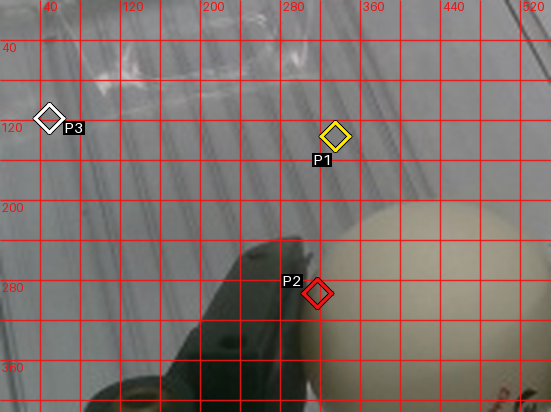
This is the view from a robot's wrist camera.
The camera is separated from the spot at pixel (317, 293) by 0.093 m.
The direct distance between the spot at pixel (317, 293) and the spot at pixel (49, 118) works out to 0.132 m.
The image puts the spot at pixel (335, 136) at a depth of 0.194 m.
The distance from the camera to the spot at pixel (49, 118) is 0.198 m.
